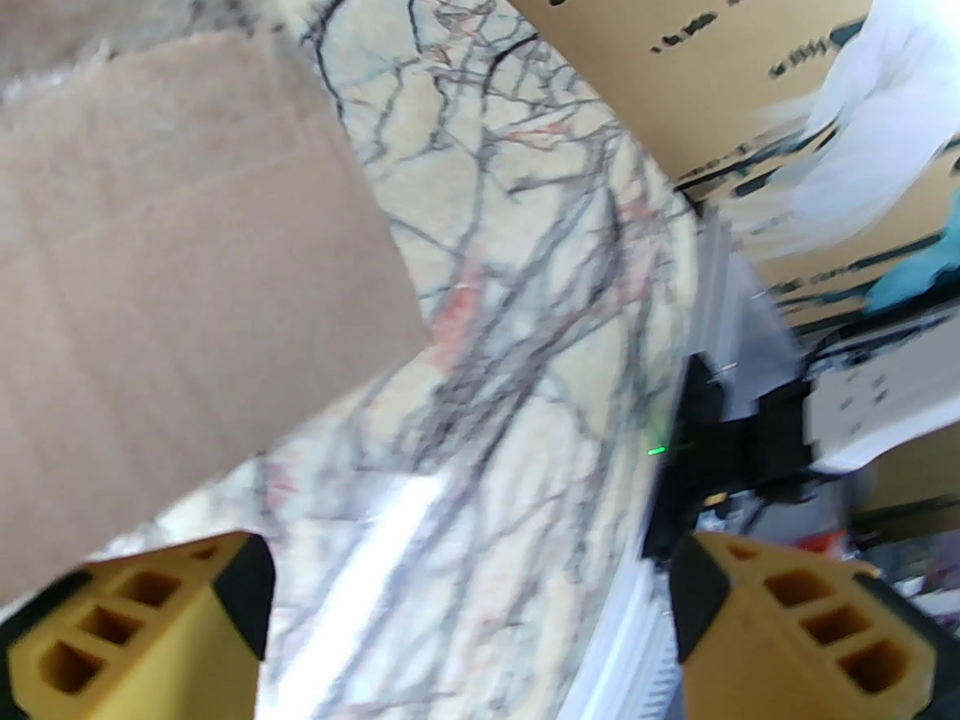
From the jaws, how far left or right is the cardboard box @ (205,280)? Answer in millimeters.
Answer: left 115
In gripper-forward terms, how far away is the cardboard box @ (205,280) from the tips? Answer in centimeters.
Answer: 15.7
